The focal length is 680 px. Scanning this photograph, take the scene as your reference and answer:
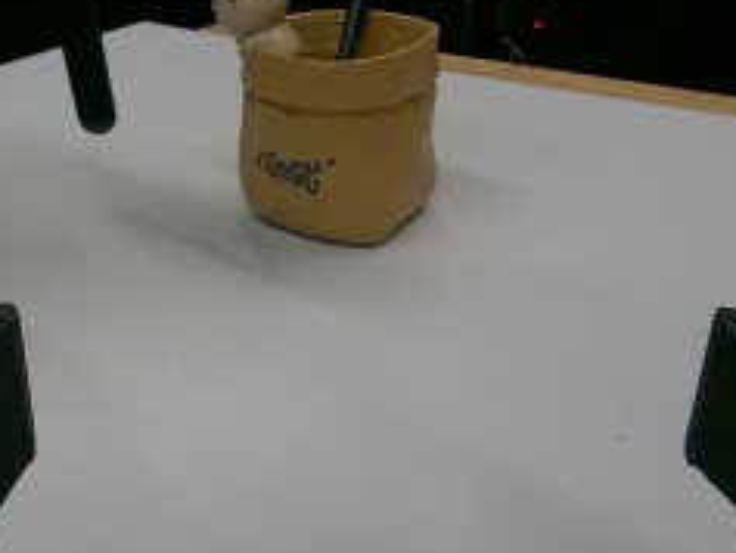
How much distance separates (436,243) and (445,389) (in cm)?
8.7

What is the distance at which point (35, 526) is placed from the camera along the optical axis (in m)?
0.166

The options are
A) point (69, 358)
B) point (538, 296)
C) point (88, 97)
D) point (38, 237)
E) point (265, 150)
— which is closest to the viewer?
point (88, 97)

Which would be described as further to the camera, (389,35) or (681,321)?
(389,35)

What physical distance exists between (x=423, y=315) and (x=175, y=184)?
0.533 ft

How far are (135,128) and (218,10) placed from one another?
17.6cm

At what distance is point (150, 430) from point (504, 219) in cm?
17.5

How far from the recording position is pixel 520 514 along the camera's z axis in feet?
0.561

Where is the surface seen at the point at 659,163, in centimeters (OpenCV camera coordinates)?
(13.8, -5.4, 34.1)

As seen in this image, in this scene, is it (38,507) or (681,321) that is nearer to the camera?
(38,507)

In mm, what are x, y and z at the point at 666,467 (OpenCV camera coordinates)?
(77, 50, 183)

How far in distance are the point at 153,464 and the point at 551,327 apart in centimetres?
13.6

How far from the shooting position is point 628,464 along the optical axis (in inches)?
7.26

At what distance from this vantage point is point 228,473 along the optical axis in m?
0.182

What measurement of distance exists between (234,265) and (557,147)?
7.26 inches

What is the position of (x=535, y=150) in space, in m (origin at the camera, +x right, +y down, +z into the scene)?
(0.084, -0.064, 0.358)

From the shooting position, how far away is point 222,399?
20.7 centimetres

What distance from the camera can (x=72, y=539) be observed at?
0.163 meters

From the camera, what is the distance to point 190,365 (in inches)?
8.66

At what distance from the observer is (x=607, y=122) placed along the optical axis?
38.6 centimetres

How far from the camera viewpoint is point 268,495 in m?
0.176

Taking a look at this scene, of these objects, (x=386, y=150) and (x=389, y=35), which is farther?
(x=389, y=35)

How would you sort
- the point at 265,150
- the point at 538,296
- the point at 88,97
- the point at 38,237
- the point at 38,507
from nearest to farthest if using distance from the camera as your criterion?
the point at 38,507, the point at 88,97, the point at 538,296, the point at 265,150, the point at 38,237
